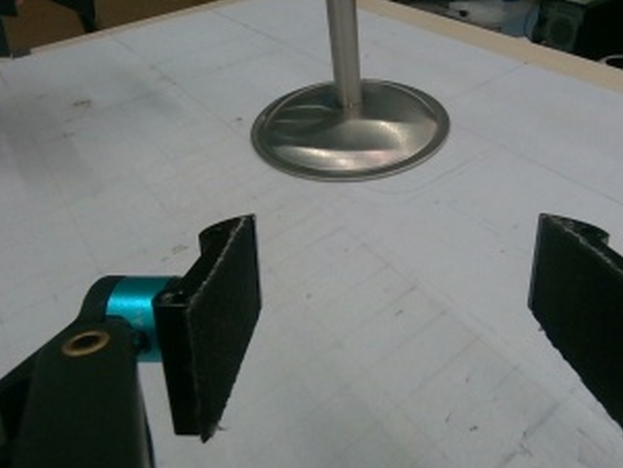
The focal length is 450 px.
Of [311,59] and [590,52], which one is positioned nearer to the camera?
[311,59]

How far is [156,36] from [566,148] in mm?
467

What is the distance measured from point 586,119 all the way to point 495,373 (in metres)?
0.233

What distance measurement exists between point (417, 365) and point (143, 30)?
1.783 ft

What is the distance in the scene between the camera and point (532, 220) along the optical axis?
24.6 cm

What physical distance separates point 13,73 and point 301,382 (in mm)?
486

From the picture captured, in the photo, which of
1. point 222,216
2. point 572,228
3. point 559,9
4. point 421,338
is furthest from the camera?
point 559,9

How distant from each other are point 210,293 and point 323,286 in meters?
0.154

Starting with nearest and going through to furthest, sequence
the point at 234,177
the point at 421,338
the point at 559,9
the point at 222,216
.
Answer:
the point at 421,338 < the point at 222,216 < the point at 234,177 < the point at 559,9

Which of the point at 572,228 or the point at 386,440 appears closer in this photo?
the point at 572,228

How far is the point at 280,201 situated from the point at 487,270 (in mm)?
130

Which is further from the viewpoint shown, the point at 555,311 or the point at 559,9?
the point at 559,9

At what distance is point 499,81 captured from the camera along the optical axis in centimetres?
36.7

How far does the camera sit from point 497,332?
0.645 ft

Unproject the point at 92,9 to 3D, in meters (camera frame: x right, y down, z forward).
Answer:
(-0.158, -0.163, 0.335)

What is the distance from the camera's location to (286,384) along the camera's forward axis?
0.189 meters

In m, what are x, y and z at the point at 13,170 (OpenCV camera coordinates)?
(-0.217, -0.046, 0.346)

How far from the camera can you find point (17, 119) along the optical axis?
0.409 m

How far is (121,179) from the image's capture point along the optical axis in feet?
1.053

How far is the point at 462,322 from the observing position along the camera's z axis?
0.203 metres

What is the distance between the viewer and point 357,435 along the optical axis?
17.0 centimetres

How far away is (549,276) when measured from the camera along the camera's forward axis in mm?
90

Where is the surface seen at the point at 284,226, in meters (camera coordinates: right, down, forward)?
(-0.015, -0.004, 0.265)
